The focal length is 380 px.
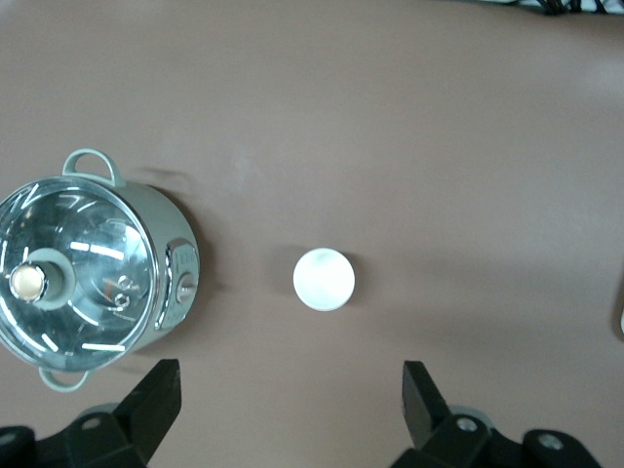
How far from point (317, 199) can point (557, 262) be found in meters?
0.346

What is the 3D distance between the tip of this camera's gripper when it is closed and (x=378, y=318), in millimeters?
403

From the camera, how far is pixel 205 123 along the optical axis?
56.6 cm

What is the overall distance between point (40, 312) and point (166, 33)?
43.5cm

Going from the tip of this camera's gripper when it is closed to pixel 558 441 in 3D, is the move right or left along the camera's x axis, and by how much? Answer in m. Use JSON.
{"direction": "right", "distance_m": 0.072}

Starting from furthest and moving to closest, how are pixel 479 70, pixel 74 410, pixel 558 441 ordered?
1. pixel 74 410
2. pixel 479 70
3. pixel 558 441

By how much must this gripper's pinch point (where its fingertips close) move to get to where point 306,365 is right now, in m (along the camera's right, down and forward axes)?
(-0.002, 0.128, 0.401)

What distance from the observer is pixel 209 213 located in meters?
0.572

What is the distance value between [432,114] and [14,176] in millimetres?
659

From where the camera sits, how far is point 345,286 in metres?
0.474

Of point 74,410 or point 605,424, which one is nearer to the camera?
point 605,424

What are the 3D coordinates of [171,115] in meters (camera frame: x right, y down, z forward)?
(-0.219, -0.186, 0.571)

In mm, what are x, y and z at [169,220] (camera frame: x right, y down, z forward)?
(-194, -23, 500)

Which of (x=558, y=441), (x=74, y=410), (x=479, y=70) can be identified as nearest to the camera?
(x=558, y=441)

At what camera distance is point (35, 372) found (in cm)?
62.0

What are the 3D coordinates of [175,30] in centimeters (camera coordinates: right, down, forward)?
(-20.9, -31.2, 56.4)

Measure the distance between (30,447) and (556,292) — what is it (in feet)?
1.930

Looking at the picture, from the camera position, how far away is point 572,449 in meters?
0.093

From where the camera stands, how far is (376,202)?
0.544 m

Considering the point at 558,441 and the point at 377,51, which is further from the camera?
the point at 377,51

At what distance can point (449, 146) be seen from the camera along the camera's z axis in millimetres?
529

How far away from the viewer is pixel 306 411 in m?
0.568

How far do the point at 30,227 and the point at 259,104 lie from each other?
1.130ft

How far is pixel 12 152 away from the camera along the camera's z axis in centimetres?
60.2

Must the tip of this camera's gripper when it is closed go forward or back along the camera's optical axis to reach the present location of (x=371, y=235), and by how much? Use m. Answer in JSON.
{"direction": "forward", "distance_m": 0.382}

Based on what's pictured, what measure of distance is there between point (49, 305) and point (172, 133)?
0.291 metres

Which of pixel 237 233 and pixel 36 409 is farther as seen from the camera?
pixel 36 409
